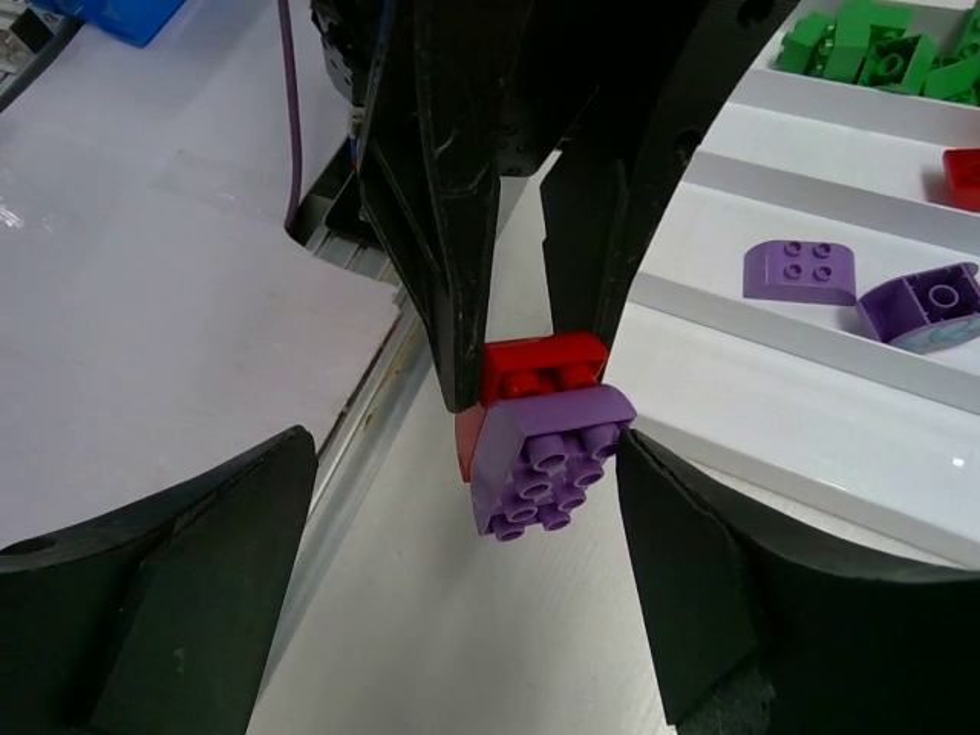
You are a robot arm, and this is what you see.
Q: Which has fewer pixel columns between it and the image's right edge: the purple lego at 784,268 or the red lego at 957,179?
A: the red lego
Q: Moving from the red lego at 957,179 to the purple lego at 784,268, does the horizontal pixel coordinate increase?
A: no
